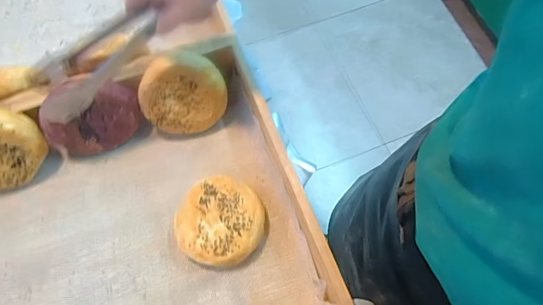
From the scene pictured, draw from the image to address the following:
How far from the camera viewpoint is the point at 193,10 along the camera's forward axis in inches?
16.17

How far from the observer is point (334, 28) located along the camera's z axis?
165.8 cm

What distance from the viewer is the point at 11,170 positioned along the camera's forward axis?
51.5 centimetres

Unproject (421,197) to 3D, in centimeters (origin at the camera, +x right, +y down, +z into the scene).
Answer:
(13.5, 4.1, 35.7)

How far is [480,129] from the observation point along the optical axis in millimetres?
263

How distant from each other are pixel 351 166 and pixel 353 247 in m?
0.703

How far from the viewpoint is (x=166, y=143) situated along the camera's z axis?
22.49 inches

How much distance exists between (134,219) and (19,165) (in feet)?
0.533

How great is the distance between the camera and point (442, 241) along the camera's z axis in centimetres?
31.5

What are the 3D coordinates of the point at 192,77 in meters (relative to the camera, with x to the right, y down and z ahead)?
(-0.103, -0.098, 0.518)

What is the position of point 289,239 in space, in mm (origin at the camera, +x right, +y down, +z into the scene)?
(24, 115, 519)

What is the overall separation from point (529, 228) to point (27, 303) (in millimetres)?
548

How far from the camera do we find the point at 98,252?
20.29 inches

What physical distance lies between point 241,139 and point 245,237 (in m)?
0.150

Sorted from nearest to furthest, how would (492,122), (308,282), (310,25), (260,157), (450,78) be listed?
(492,122) → (308,282) → (260,157) → (450,78) → (310,25)

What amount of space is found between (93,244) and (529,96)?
19.95 inches

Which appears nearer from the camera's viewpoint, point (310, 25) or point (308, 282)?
point (308, 282)

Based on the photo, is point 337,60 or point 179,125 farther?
point 337,60

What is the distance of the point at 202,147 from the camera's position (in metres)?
0.574

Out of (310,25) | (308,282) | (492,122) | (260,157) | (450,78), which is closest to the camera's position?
(492,122)

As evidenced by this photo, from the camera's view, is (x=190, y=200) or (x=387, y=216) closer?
(x=190, y=200)

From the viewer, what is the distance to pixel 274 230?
52.4cm

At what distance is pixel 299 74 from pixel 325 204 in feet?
1.660
